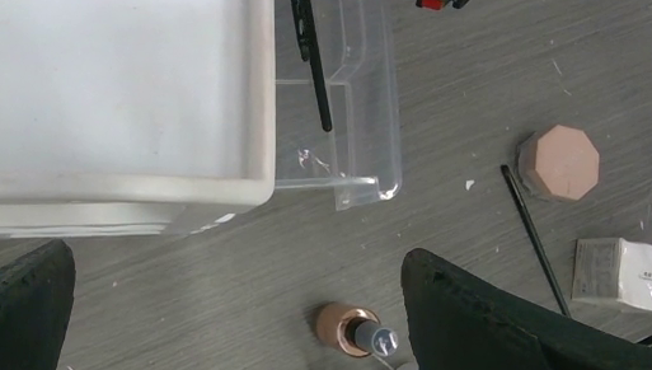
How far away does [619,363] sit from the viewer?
0.247 feet

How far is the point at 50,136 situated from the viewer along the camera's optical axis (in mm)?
213

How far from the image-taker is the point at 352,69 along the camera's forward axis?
31.0cm

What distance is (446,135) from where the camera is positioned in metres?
0.515

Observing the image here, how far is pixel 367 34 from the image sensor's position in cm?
30.0

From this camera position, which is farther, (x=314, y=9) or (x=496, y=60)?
(x=496, y=60)

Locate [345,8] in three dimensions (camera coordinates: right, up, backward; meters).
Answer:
(0.009, 0.099, -0.313)

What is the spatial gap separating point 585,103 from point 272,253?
0.344m

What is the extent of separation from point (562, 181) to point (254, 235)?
10.80 inches

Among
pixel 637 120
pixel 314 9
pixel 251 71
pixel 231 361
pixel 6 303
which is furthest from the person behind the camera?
pixel 637 120

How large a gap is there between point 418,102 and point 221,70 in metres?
0.300

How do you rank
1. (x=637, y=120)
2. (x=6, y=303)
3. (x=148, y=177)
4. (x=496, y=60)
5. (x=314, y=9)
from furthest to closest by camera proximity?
(x=637, y=120) → (x=496, y=60) → (x=314, y=9) → (x=148, y=177) → (x=6, y=303)

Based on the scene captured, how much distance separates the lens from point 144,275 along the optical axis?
0.410 m

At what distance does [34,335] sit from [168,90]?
141 mm

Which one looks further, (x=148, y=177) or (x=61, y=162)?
(x=61, y=162)

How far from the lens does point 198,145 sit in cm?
23.2

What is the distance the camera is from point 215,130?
0.235 meters

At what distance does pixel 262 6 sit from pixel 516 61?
38.0 centimetres

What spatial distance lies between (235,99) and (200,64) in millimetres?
23

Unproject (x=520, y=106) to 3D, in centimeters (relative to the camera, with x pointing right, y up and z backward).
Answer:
(17.8, 7.4, -54.6)

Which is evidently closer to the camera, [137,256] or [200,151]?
[200,151]

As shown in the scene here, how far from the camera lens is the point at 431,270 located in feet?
0.427

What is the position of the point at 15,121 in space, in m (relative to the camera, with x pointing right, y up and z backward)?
(-0.127, 0.026, -0.209)
